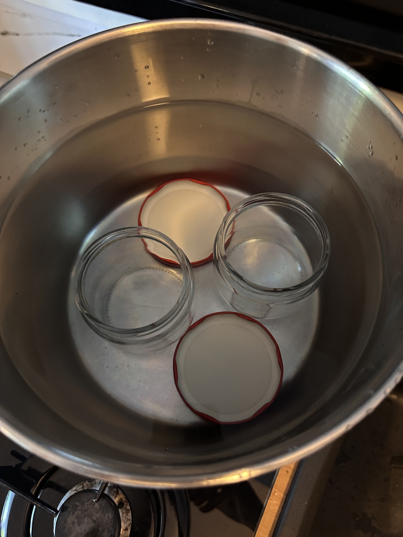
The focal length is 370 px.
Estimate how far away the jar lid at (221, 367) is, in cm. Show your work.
Endpoints: (228, 312), (228, 423)
Real size ~ 8.9 cm
Size in the image = 423 - 312 = 111 px
Distance = focal length * real size / size in the image = 370 * 8.9 / 111 = 29.7 cm
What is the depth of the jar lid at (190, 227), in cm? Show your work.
Endpoints: (140, 209), (229, 209)
Real size ~ 7.9 cm
Size in the image = 229 - 140 = 89 px
Distance = focal length * real size / size in the image = 370 * 7.9 / 89 = 32.8 cm
